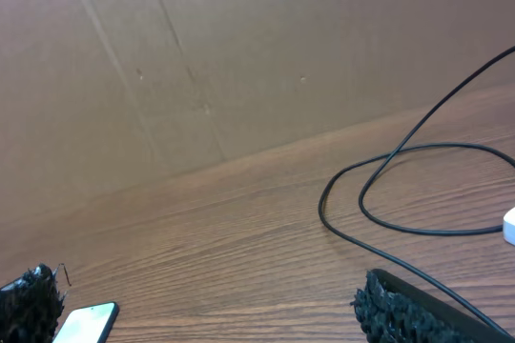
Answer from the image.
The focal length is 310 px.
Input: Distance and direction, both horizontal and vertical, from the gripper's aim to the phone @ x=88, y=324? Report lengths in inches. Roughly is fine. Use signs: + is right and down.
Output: [-6, 10]
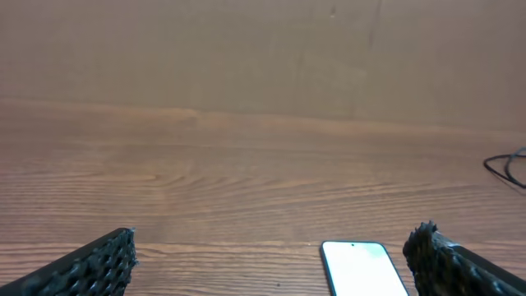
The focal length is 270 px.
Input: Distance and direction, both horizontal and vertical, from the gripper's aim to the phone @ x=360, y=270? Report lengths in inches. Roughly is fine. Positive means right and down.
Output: [4, 7]
